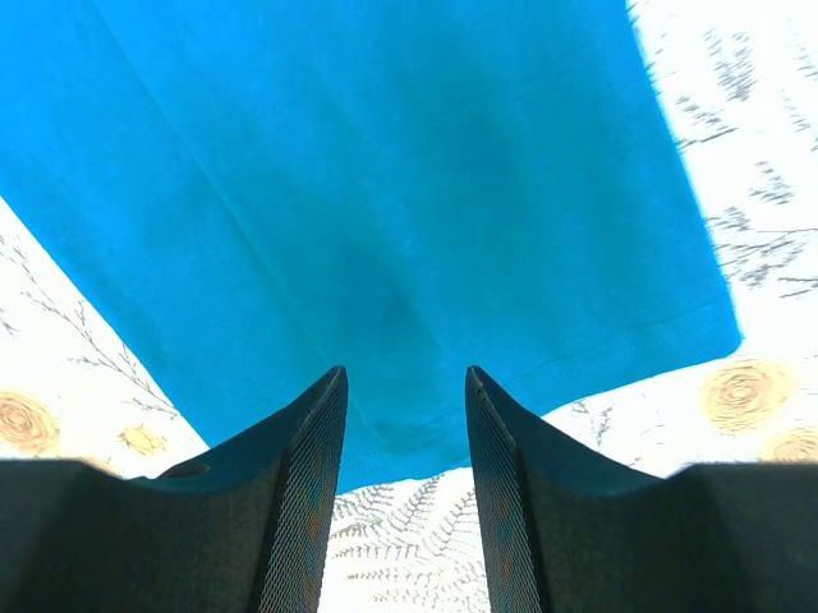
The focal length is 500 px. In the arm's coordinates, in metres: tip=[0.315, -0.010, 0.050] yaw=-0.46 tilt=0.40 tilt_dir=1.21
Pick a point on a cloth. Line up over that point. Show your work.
Cloth: at (399, 192)
Going straight down, the gripper lands at: (410, 318)
Offset right in the picture ≈ -0.003 m
Offset up in the picture ≈ 0.045 m
Picture right, in the arm's axes = (cos(yaw), sin(yaw)) = (cos(-0.46), sin(-0.46)) = (0.896, -0.444)
Picture up, in the arm's axes = (-sin(yaw), cos(yaw)) = (0.444, 0.896)
Move = offset right · picture right + offset up · picture up = -0.003 · (0.896, -0.444) + 0.045 · (0.444, 0.896) = (0.017, 0.042) m
Target = tip + move = (0.315, -0.010) + (0.017, 0.042) = (0.332, 0.032) m
Length of the move = √(0.017² + 0.042²) = 0.045 m
Lined up before moving (within 0.02 m)? 0.045 ≥ 0.02, so no
